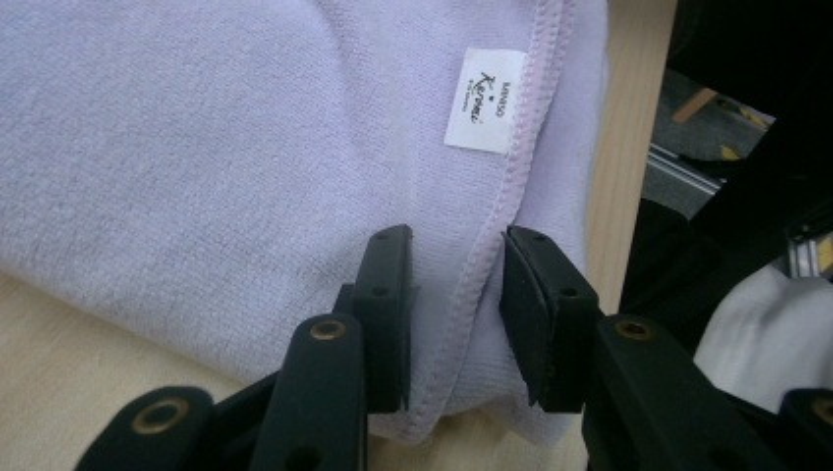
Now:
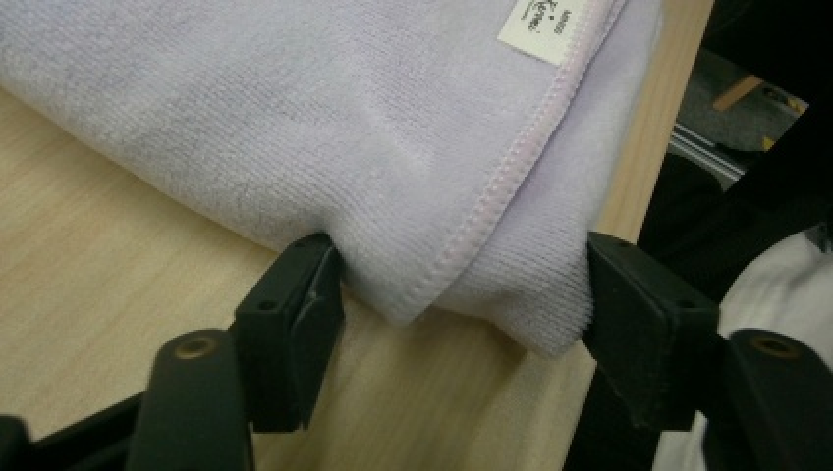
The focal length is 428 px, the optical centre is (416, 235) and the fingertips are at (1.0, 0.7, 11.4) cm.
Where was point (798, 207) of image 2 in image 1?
[761, 240]
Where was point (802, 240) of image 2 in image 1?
[769, 271]
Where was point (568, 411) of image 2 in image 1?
out of view
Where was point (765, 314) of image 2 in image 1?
[741, 357]
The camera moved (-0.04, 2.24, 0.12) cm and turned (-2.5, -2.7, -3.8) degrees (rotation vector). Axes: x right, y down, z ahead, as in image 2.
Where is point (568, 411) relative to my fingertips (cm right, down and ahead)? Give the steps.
In image 1: out of view, so can't triangulate
Depth by eye: about 12.6 cm
Right of the camera = (x - centre x) * depth / focal length = (568 - 416) * 12.6 / 428 = 4.5 cm
Down from the camera = (y - centre y) * depth / focal length = (411 - 235) * 12.6 / 428 = 5.2 cm
Offset = (right, down, depth) - fingertips = (4.5, 5.2, 12.6) - (1.0, 0.7, 11.4) = (3.5, 4.5, 1.2) cm
Is that point where the fingertips would close? no
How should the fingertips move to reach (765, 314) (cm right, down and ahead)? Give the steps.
In image 1: (741, 357)
Lens distortion: small
Corrected for the turn = (741, 357) rotated by (2.5, 2.7, 3.8) degrees = (761, 364)
Parallax in y = 364 - 314 = 50 px
Pixels from centre = 364 - 235 = 129 px
Depth = (focal length * move down - pixels from centre * move ahead) / parallax = (428 * 2.24 - 129 * 0.12) / 50 = (958.72 - 15.48) / 50 = 943.24 / 50 = 18.9 cm
Right of the camera: about 15.6 cm
Down from the camera: about 3.5 cm
Offset = (right, down, depth) - fingertips = (15.6, 3.5, 18.9) - (1.0, 0.7, 11.4) = (14.6, 2.8, 7.5) cm
Is that point where the fingertips would close? no
